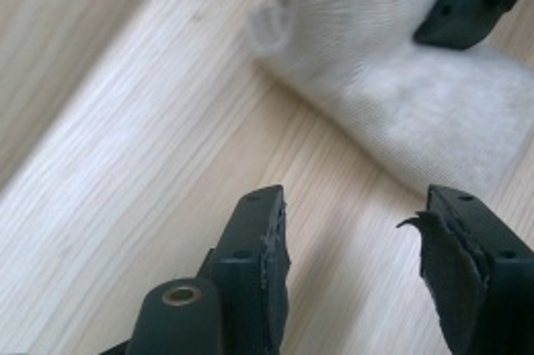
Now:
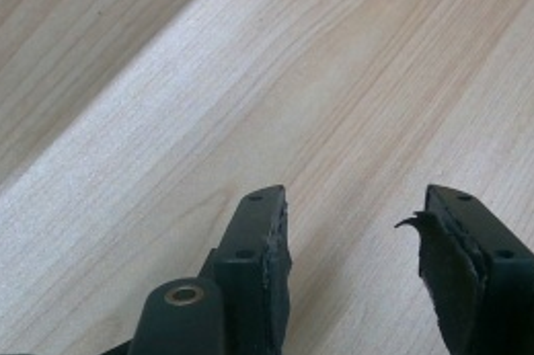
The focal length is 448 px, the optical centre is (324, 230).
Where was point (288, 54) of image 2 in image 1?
[104, 279]
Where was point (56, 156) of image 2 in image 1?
out of view
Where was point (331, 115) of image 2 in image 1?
hidden
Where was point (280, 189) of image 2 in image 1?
on the gripper
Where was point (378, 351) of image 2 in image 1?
out of view
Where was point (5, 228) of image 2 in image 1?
out of view
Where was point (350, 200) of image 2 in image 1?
out of view
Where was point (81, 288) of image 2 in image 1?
out of view
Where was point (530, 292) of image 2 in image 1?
on the gripper
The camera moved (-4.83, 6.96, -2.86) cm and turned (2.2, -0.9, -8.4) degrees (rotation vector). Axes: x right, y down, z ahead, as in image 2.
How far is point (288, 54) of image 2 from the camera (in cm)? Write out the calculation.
Same point in image 1: (104, 279)
Lens distortion: small
Corrected for the turn = (104, 279) rotated by (-2.2, 0.9, 8.4) degrees = (106, 264)
Disparity in y = 264 - 54 = 210 px
Pixels from centre = 264 - 230 = 34 px
Depth = (focal length * move down - pixels from centre * move ahead) / disparity = (448 * 6.96 - 34 * (-2.86)) / 210 = (3118.08 - (-97.24)) / 210 = 3215.32 / 210 = 15.3 cm
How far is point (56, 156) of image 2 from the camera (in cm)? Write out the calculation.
Same point in image 1: out of view, so can't triangulate
Depth by eye ≈ 13.1 cm
